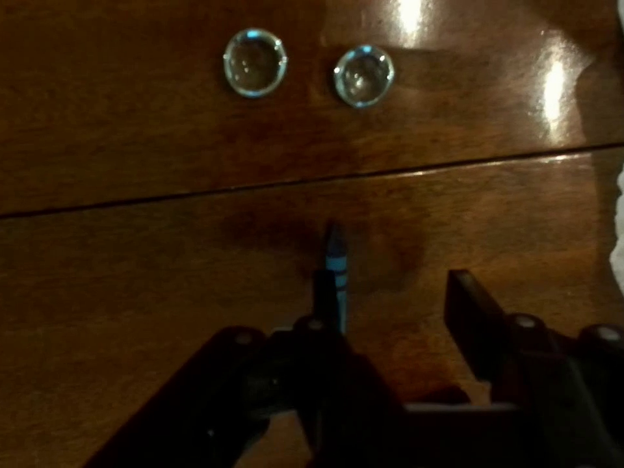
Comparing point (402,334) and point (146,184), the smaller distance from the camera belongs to point (146,184).
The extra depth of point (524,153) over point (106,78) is 1.1 in.
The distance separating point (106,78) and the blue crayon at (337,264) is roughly 3.7 in.
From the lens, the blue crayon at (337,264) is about 6.6 in away.
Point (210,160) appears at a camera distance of 6.1 in.
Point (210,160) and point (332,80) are 1.8 in apart.
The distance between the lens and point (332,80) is 5.9 in.
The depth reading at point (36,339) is 6.7 in.
